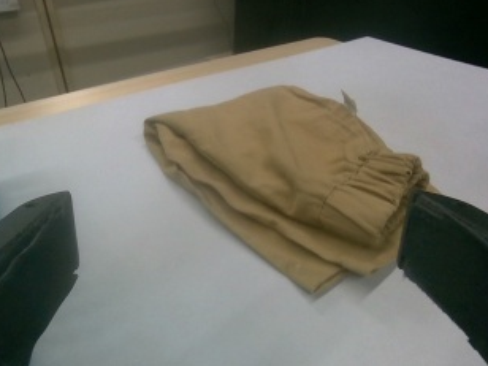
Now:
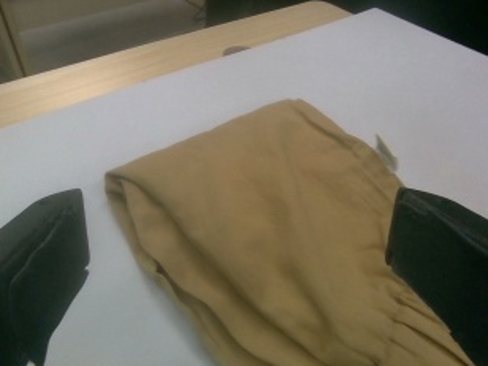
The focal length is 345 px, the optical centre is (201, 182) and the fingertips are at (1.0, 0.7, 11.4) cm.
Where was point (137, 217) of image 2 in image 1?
[165, 142]
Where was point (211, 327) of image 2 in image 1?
[213, 200]
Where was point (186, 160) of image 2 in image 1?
[201, 113]
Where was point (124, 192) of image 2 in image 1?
[156, 131]
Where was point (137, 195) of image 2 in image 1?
[165, 130]
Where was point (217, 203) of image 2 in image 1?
[222, 133]
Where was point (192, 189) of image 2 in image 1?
[204, 126]
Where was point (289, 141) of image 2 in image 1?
[280, 106]
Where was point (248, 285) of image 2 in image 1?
[239, 172]
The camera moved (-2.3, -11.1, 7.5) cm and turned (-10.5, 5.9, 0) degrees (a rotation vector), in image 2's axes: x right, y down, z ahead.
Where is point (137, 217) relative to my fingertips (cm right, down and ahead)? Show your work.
Same point in image 1: (165, 142)
Lens distortion: small
With the camera's turn undone = (165, 142) rotated by (10.5, -5.9, 0) degrees = (126, 74)
Parallax in y = 74 − 217 = -143 px
Pixels from centre = 74 − 182 = -108 px
Depth = (focal length × move down − pixels from centre × move ahead) / parallax = (345 × (-11.1) − (-108) × 7.5) / (-143) = (-3829.5 − (-810)) / (-143) = -3019.5 / (-143) = 21.1 cm
Right of the camera = (x − centre x) × depth / focal length = (137 − 201) × 21.1 / 345 = -3.9 cm
Down from the camera = (y − centre y) × depth / focal length = (217 − 182) × 21.1 / 345 = 2.1 cm
Offset = (right, down, depth) − fingertips = (-3.9, 2.1, 21.1) − (1.0, 0.7, 11.4) = (-4.9, 1.4, 9.7) cm
If I closed now, would that point be between the fingertips? no
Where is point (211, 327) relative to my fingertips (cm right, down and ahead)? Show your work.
Same point in image 1: (213, 200)
Lens distortion: small
With the camera's turn undone = (213, 200) rotated by (10.5, -5.9, 0) degrees = (177, 136)
Parallax in y = 136 − 327 = -191 px
Pixels from centre = 136 − 182 = -46 px
Depth = (focal length × move down − pixels from centre × move ahead) / parallax = (345 × (-11.1) − (-46) × 7.5) / (-191) = (-3829.5 − (-345)) / (-191) = -3484.5 / (-191) = 18.2 cm
Right of the camera = (x − centre x) × depth / focal length = (211 − 201) × 18.2 / 345 = 0.5 cm
Down from the camera = (y − centre y) × depth / focal length = (327 − 182) × 18.2 / 345 = 7.6 cm
Offset = (right, down, depth) − fingertips = (0.5, 7.6, 18.2) − (1.0, 0.7, 11.4) = (-0.5, 6.9, 6.8) cm
If I closed now, would that point be between the fingertips? no
